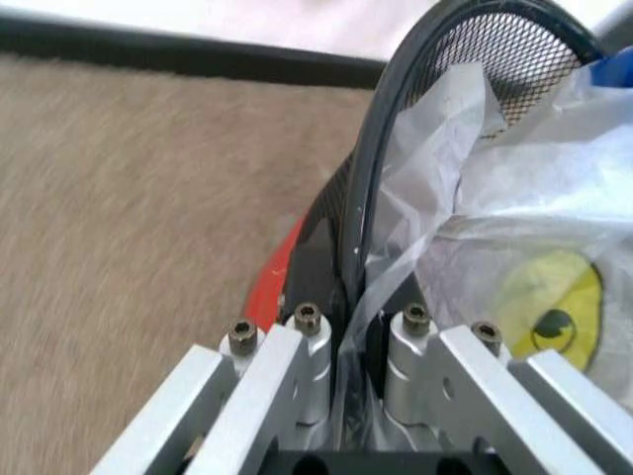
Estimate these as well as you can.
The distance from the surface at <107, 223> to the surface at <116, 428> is 0.161 metres.
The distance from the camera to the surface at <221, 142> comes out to 0.412 metres.
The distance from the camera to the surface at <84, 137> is 0.352 metres.
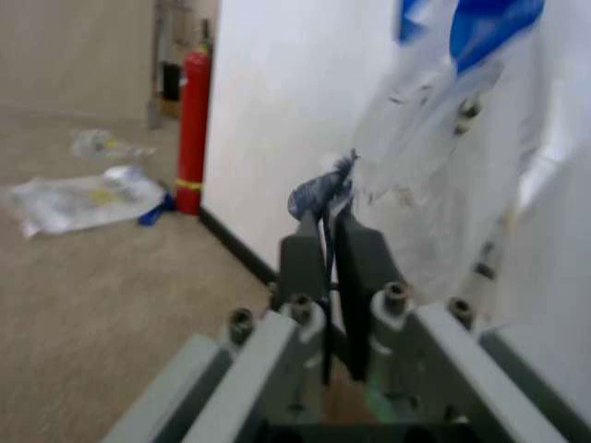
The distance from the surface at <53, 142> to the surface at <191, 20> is 2.286 metres.
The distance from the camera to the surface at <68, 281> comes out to 0.689 metres.
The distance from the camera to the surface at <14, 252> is 0.718 metres.
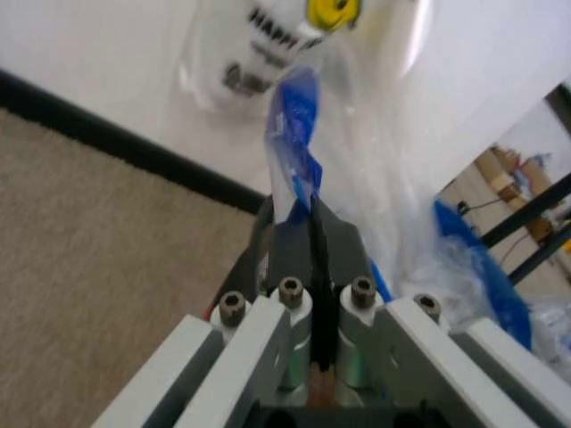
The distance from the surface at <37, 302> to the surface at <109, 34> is 0.270 metres.
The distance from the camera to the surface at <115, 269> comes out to 0.414 metres.
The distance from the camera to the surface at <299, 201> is 0.132 metres.
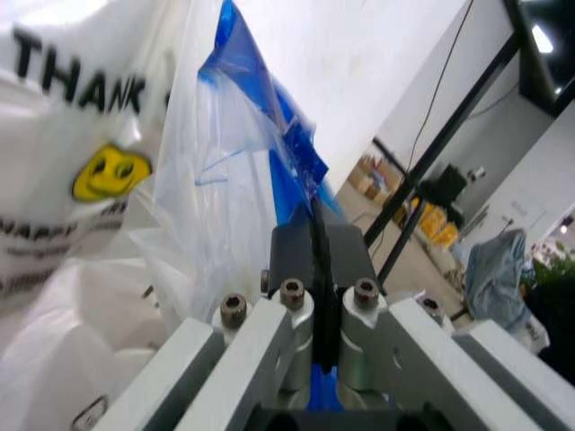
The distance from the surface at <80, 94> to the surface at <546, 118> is 5.568 metres.
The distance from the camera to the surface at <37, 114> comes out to 0.265 metres.
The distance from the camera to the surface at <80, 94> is 0.277 metres.
